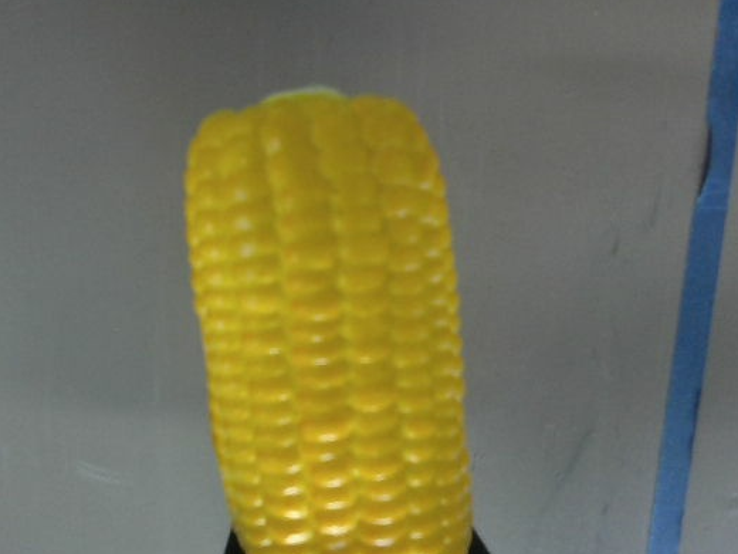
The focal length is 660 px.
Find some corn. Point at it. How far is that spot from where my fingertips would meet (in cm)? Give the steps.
Where the fingertips would meet: at (347, 549), depth ≈ 16.0 cm
Corn: at (325, 274), depth ≈ 10.3 cm
Ahead = object depth - fingertip depth = 10.3 - 16.0 = -5.7 cm
Right of the fingertips ≈ -0.8 cm
Down from the fingertips ≈ -6.4 cm
Straight-line distance = √(ahead² + right² + down²) = √((-5.7)² + (-0.8)² + (-6.4)²) = 8.6 cm
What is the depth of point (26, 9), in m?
0.192
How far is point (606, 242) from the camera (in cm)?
19.5
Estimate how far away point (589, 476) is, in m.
0.207
